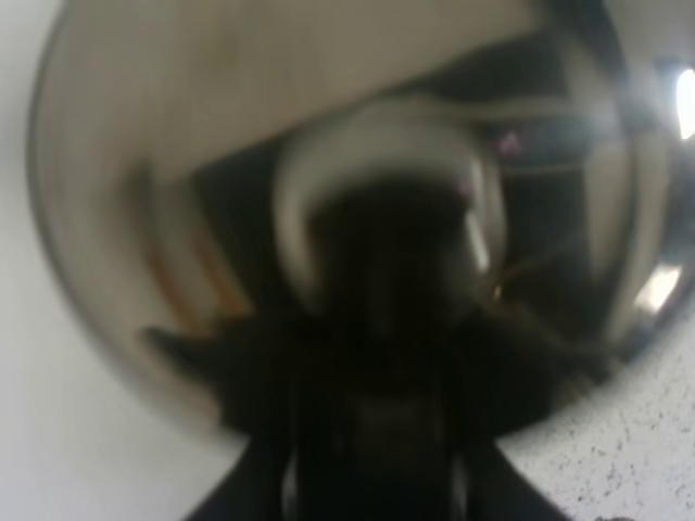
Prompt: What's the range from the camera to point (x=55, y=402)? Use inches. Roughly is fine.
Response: 7 inches.

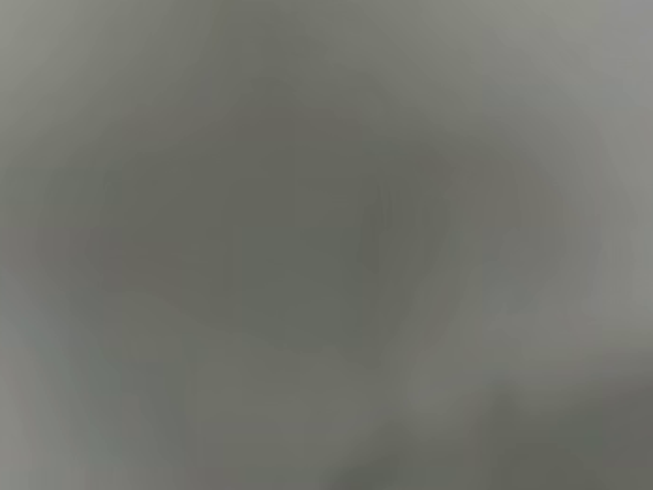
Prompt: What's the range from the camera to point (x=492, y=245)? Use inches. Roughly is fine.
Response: 11 inches.

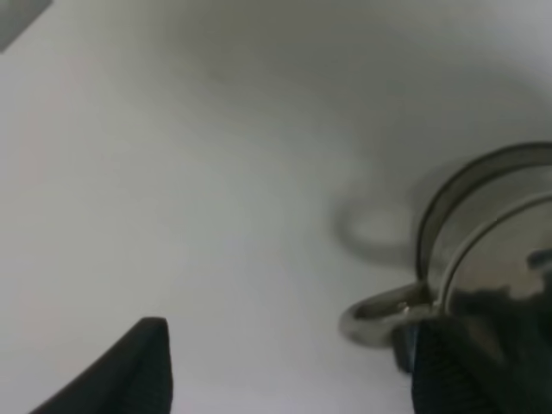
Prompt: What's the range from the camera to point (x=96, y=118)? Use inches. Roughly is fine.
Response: 11 inches.

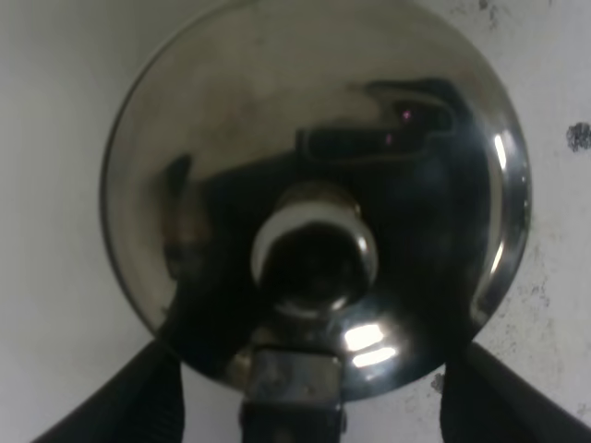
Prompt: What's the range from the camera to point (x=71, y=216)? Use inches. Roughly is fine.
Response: 8 inches.

